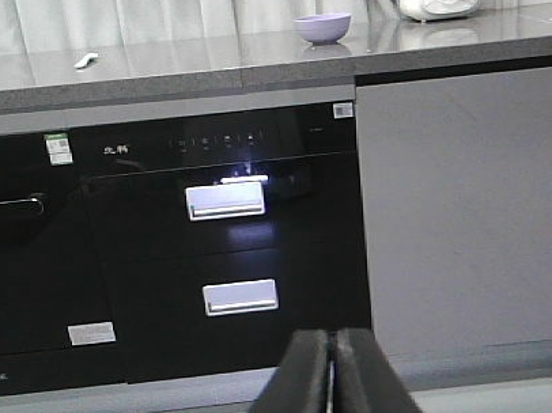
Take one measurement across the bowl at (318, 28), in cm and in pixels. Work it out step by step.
Actual size ~ 11.7 cm
Opposite edges: (297, 31), (349, 26)
Apparent size = sqrt((349 - 297)**2 + (31 - 26)**2) = 52 px
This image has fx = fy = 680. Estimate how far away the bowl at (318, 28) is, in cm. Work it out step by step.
Distance = focal length * actual size / apparent size = 680 * 11.7 / 52 = 153.0 cm
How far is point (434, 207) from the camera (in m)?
1.501
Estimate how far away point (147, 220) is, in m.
1.485
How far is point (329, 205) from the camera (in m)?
1.494
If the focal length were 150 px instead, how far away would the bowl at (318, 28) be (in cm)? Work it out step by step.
Distance = focal length * actual size / apparent size = 150 * 11.7 / 52 = 33.8 cm
